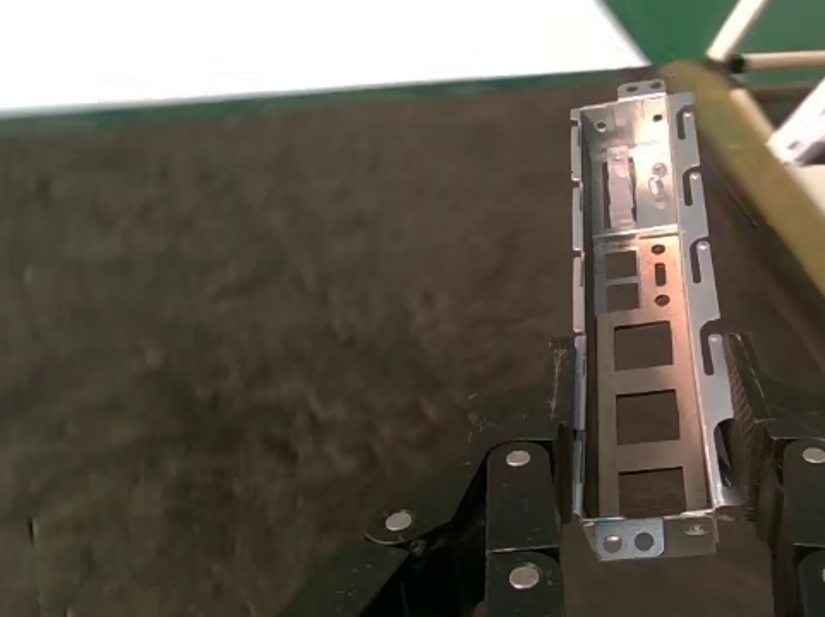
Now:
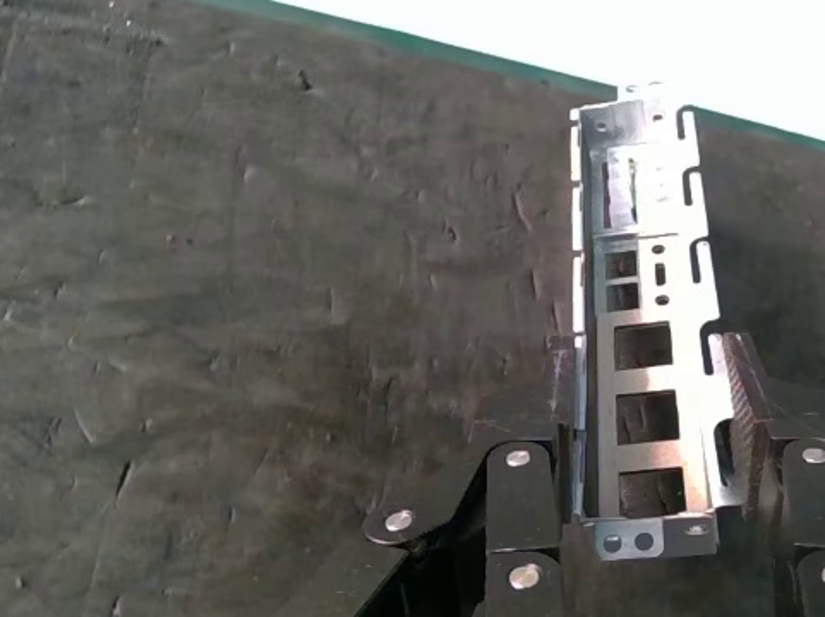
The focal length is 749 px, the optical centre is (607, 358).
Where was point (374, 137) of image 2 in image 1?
[125, 207]
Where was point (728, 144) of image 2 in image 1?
[434, 111]
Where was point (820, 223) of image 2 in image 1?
[532, 151]
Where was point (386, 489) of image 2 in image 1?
[243, 469]
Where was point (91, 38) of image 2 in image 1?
out of view
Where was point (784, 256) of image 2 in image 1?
[508, 188]
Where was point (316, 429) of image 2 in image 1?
[170, 445]
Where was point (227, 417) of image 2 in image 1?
[95, 461]
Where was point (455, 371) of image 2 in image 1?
[265, 367]
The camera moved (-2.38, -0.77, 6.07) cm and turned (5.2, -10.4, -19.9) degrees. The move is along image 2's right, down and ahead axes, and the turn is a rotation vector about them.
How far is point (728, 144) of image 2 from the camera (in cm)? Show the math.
Match in image 1: (434, 111)
Lens distortion: small
With the camera's turn undone = (434, 111) rotated by (-5.2, 10.4, 19.9) degrees = (651, 167)
Parallax in x = 651 - 728 = -77 px
Pixels from centre = 651 - 607 = 44 px
Depth = (focal length * move right - pixels from centre * move ahead) / parallax = (749 * (-2.38) - 44 * 6.07) / (-77) = (-1782.62 - 267.08) / (-77) = -2049.7 / (-77) = 26.6 cm
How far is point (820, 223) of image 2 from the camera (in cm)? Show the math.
Match in image 1: (532, 151)
Lens distortion: small
With the camera's turn undone = (532, 151) rotated by (-5.2, 10.4, 19.9) degrees = (728, 231)
Parallax in x = 728 - 820 = -92 px
Pixels from centre = 728 - 607 = 121 px
Depth = (focal length * move right - pixels from centre * move ahead) / parallax = (749 * (-2.38) - 121 * 6.07) / (-92) = (-1782.62 - 734.47) / (-92) = -2517.09 / (-92) = 27.4 cm
